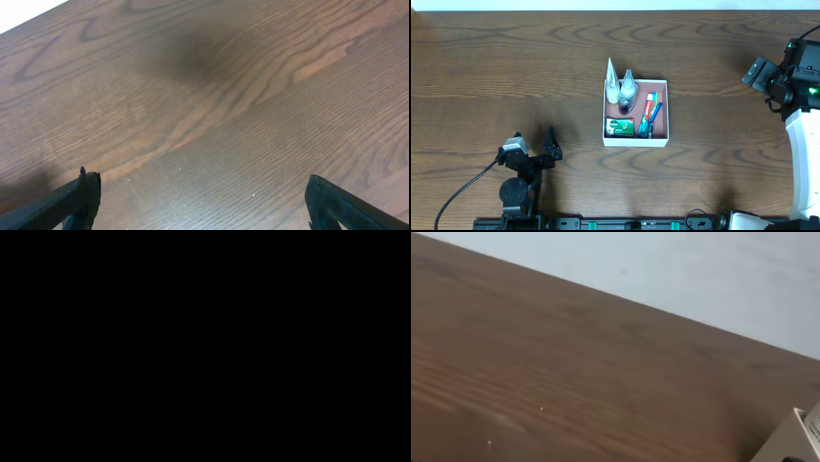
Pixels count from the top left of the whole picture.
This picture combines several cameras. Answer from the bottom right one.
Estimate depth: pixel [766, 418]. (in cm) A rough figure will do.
about 46 cm
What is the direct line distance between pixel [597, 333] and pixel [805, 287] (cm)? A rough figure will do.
about 36 cm
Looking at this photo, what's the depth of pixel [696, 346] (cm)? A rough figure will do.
about 56 cm
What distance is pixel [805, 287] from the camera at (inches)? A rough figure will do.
about 24 in
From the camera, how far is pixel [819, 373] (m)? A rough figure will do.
about 0.63 m
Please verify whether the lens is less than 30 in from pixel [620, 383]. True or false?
true
